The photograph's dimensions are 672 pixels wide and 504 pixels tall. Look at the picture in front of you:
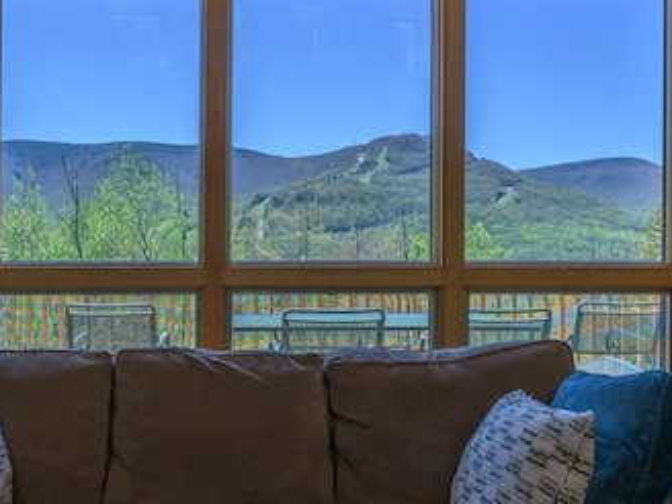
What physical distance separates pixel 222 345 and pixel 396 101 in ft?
3.72

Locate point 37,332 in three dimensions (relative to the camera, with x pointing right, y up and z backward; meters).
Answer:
(-1.13, -0.31, -2.96)

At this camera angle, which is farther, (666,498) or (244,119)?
(244,119)

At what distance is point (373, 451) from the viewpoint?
7.40 ft

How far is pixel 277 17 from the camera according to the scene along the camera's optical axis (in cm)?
304

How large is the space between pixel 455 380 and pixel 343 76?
1311 mm

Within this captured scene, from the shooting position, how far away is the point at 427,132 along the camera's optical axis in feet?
10.3

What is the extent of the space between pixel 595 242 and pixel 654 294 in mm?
287

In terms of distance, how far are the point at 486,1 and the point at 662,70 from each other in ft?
2.39

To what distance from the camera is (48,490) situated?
2132 mm

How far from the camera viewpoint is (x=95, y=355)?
233 cm

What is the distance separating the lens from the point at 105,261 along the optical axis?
117 inches

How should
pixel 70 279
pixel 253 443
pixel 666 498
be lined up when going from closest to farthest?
pixel 666 498
pixel 253 443
pixel 70 279

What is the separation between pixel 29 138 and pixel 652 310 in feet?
8.05

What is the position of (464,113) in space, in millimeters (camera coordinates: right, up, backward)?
(473, 523, -3116)

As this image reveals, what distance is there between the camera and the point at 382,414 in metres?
2.27

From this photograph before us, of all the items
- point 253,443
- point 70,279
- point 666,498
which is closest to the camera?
point 666,498

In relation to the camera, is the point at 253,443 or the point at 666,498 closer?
the point at 666,498

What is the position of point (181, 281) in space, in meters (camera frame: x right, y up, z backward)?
(-0.58, -0.11, -2.99)

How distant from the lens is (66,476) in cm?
215

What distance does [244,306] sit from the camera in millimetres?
3054

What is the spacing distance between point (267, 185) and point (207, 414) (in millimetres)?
1105

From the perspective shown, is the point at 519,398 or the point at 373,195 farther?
the point at 373,195
